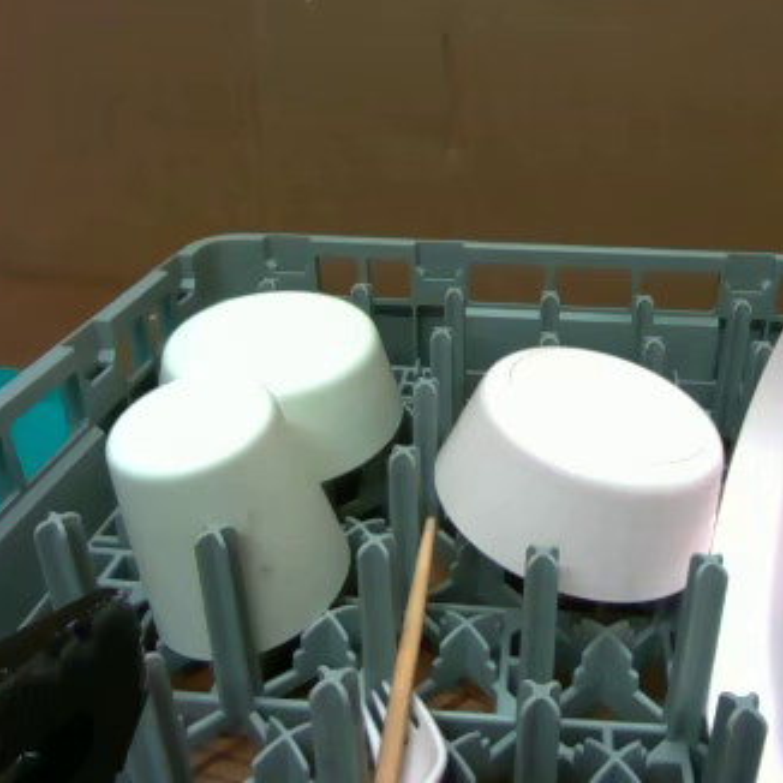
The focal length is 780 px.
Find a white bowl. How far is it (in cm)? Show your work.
Pixel: (582, 450)
Edges: (465, 414), (710, 536)
Size in pixels = sqrt((710 - 465)**2 + (536 - 414)**2) = 274 px
Real size ~ 10.2 cm
Distance = focal length * real size / size in pixels = 780 * 10.2 / 274 = 29.0 cm
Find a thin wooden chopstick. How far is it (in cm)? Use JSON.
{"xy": [397, 695], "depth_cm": 24.4}
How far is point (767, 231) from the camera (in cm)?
58.9
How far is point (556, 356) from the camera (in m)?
0.331
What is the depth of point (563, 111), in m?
0.574
